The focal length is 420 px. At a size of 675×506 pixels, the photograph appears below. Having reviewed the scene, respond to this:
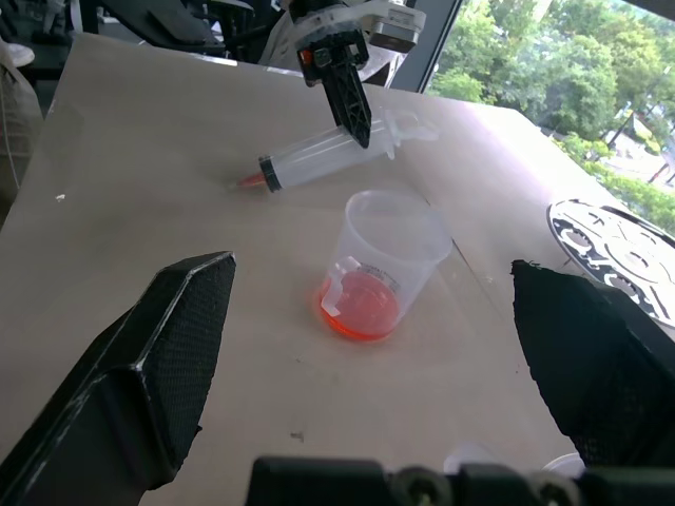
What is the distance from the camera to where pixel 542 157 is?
69.5 cm

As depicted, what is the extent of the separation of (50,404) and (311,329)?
0.245 m

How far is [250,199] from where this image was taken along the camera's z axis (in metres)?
0.380

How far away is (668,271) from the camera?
456 millimetres

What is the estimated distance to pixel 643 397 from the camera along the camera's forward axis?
0.062 m

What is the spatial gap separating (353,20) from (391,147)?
0.109m

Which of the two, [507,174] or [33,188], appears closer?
[33,188]

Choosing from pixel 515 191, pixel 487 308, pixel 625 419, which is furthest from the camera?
pixel 515 191

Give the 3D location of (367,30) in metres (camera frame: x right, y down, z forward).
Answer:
(0.029, -0.178, 0.326)

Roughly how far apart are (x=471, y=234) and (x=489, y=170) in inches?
7.48

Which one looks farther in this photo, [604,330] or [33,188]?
[33,188]

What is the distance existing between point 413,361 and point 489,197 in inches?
12.32

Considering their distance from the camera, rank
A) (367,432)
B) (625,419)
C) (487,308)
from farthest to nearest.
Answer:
(487,308)
(367,432)
(625,419)

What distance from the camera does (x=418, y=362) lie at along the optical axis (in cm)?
30.1

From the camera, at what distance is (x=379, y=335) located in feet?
0.946

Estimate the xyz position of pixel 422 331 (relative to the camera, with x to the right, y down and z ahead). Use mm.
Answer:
(71, 59, 323)

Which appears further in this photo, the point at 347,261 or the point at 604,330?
the point at 347,261

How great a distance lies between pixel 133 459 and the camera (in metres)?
0.064

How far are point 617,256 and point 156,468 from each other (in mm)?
519

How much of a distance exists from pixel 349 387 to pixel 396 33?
273 millimetres

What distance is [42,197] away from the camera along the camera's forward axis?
316 mm

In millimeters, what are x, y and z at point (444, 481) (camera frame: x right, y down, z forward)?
(13, 25, 47)

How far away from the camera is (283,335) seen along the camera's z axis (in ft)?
0.937
